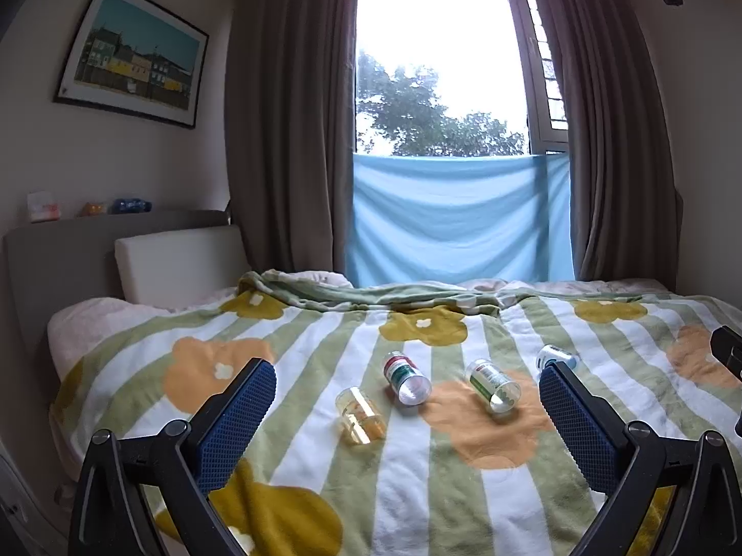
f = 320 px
If a robot correctly reported which side of the yellow cup at (x=359, y=415) the green cup at (x=494, y=386) is on, what did it report, left or right?
A) right B) left
Answer:
A) right
If this photo were printed on clear film and viewed from the front, would the yellow cup at (x=359, y=415) be on the left or right of the green cup at (x=494, y=386)?
A) left B) right
Answer:
A) left
